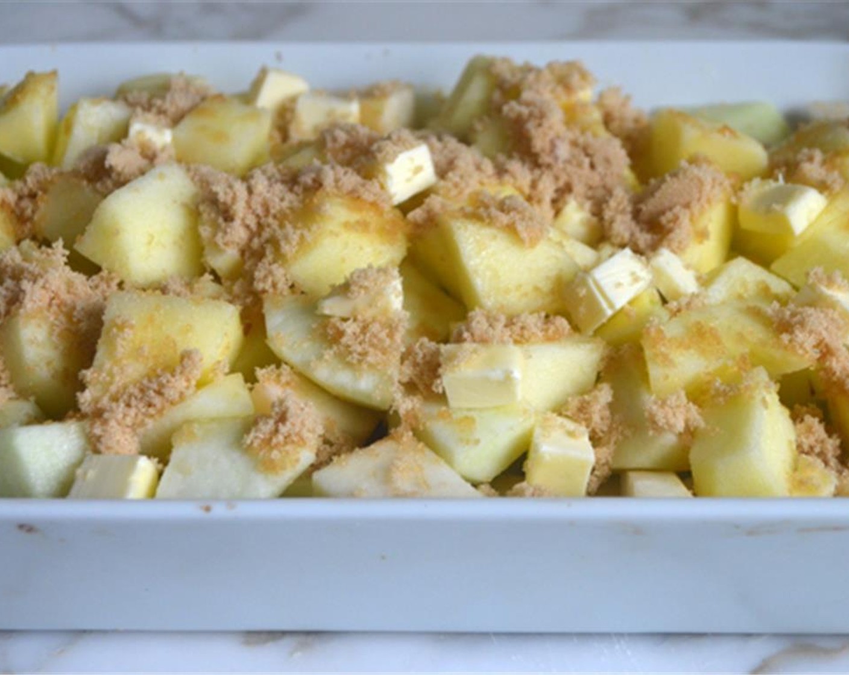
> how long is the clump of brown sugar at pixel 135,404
27 mm.
